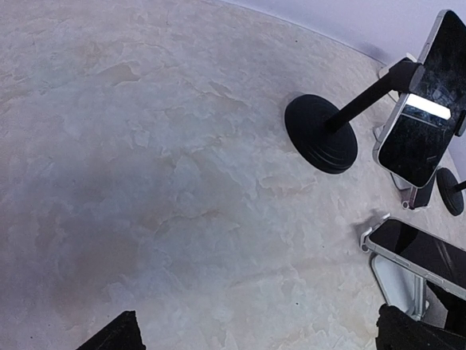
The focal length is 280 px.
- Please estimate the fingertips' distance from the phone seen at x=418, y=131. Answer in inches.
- About 7.3 in
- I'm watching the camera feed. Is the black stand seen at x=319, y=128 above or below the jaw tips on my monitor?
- Above
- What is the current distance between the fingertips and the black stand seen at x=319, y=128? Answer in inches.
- About 11.1 in
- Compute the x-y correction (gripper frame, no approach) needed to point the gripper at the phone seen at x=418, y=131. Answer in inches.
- Right by 5.0 in, then up by 1.7 in
